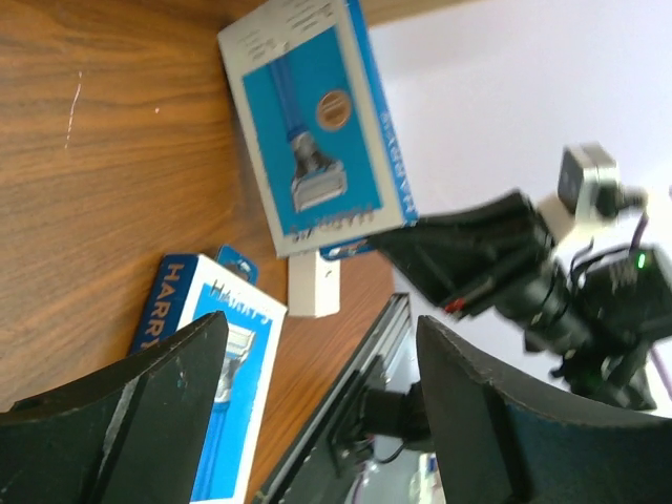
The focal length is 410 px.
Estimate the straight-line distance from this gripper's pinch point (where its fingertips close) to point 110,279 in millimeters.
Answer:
161

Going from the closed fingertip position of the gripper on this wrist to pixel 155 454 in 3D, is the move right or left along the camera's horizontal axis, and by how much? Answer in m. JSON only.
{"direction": "left", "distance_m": 0.034}

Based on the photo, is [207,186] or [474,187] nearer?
[207,186]

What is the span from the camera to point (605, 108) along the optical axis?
1.965 feet

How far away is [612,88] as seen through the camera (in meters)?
0.588

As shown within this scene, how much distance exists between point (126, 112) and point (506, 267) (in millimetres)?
274

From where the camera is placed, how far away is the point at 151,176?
0.884 ft

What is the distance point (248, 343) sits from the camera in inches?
12.29

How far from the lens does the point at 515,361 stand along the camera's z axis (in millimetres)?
790

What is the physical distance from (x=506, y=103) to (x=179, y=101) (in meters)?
0.537

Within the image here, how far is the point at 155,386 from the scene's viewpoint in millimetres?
91

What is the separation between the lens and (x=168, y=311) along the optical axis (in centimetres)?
25.4

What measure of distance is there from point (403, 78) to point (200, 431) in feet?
2.275

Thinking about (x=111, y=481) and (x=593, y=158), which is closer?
(x=111, y=481)

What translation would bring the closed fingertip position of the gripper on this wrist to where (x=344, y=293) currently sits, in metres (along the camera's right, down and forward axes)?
(0.011, 0.028, 0.413)

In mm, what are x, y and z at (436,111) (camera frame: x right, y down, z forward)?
(159, -244, 694)

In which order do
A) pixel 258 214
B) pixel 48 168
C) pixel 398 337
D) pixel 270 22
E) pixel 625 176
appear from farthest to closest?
pixel 398 337, pixel 625 176, pixel 258 214, pixel 270 22, pixel 48 168

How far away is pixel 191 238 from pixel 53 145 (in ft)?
0.356

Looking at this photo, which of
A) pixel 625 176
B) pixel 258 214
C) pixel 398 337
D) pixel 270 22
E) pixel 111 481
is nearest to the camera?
pixel 111 481

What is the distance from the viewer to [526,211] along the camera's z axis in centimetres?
30.3

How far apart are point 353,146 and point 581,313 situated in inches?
9.00

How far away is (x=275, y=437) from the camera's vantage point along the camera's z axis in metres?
0.403

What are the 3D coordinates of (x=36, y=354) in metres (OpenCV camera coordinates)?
(-0.155, 0.050, 0.205)

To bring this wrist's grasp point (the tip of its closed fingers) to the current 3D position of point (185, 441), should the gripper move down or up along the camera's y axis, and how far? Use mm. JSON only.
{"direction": "down", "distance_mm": 25}

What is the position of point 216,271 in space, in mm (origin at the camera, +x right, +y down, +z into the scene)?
(-86, 11, 279)

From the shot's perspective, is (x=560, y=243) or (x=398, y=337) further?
(x=398, y=337)

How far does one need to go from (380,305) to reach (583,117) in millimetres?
429
